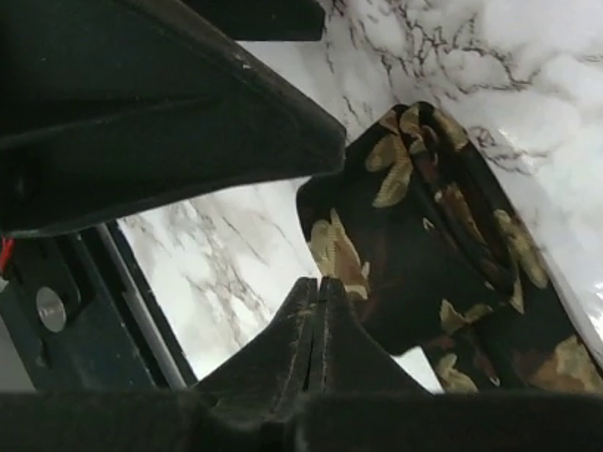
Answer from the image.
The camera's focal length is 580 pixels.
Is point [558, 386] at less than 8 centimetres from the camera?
no
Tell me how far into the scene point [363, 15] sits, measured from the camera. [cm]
Roughly 21.4 centimetres.
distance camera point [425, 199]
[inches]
6.7 inches from the camera.
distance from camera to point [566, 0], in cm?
About 17.1 centimetres.
